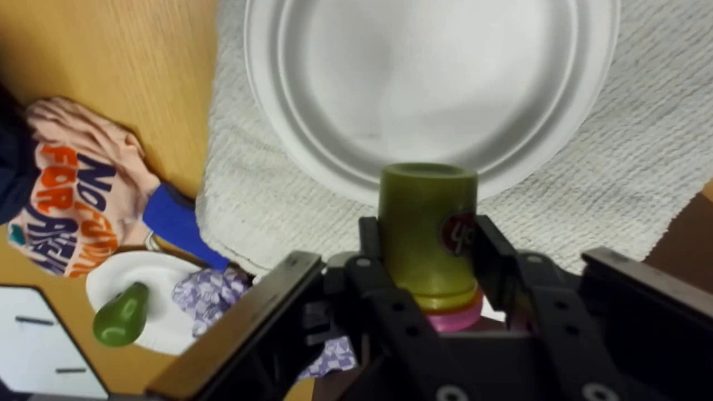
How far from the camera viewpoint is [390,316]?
92 mm

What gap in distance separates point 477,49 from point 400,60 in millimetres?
38

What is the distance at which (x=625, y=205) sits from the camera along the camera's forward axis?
0.774ft

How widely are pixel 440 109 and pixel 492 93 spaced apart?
27 mm

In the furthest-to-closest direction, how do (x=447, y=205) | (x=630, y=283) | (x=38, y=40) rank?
(x=38, y=40) → (x=447, y=205) → (x=630, y=283)

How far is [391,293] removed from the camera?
101mm

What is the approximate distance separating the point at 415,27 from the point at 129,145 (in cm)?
34.8

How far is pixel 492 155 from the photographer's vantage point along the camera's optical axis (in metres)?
0.224

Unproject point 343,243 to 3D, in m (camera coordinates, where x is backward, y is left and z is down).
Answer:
(-0.264, 0.008, 0.027)

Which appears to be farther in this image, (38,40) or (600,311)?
(38,40)

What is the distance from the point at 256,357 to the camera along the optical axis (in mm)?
88

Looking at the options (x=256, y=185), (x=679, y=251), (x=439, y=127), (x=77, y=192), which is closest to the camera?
(x=439, y=127)

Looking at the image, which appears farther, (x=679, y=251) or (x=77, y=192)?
(x=77, y=192)

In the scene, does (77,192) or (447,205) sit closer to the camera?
(447,205)

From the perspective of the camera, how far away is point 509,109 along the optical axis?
217mm

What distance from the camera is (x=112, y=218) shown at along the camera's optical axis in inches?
17.02

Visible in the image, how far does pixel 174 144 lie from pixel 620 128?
0.393 m

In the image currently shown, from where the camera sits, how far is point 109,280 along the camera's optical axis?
1.774 ft

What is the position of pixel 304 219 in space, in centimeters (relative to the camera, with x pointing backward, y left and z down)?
(-26.3, 3.3, 1.2)

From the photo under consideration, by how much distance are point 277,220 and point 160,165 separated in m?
0.245

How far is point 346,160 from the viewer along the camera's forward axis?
232mm

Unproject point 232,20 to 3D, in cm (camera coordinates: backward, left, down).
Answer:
(-20.3, 6.2, -9.0)

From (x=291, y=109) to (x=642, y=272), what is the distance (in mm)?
168
